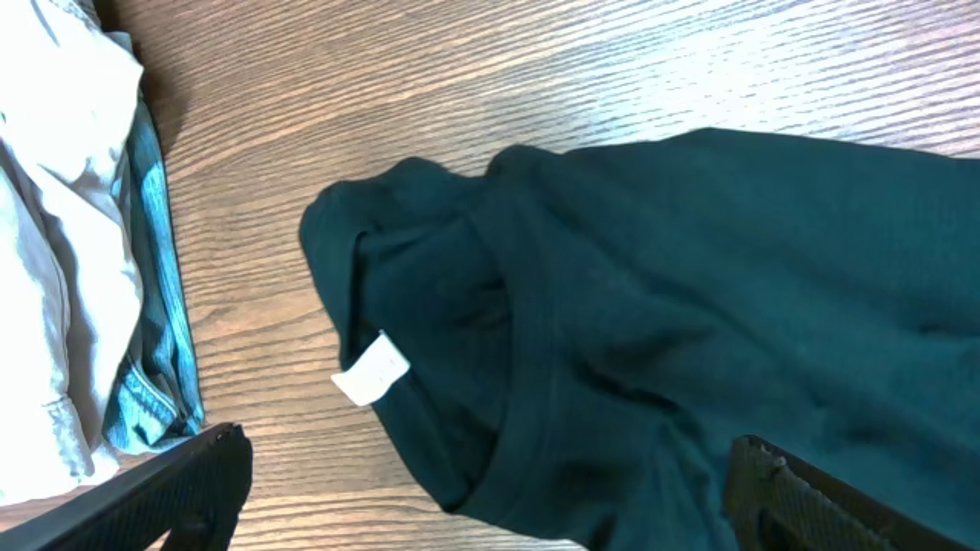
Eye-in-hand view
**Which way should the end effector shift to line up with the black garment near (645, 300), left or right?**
right

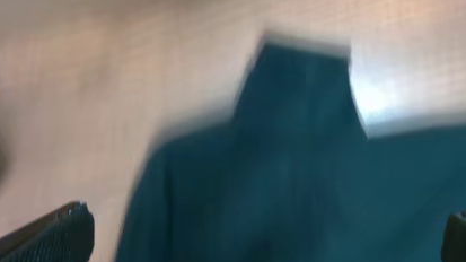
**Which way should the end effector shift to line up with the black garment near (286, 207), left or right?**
right

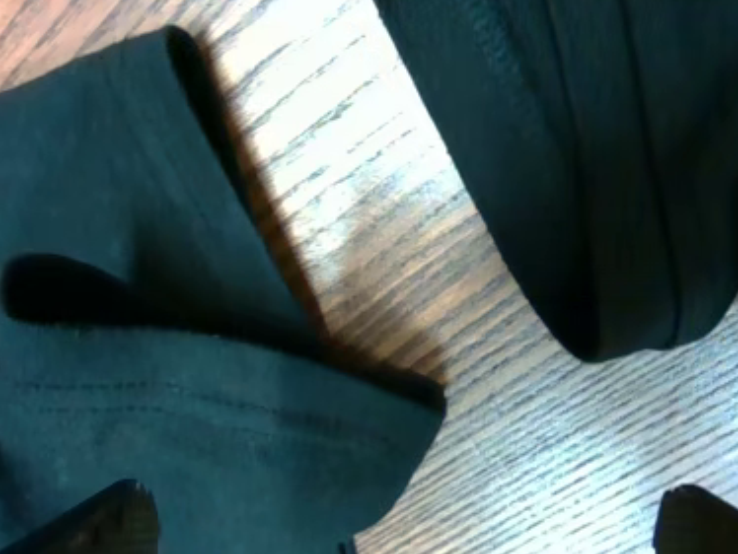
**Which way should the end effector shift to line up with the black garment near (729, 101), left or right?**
right

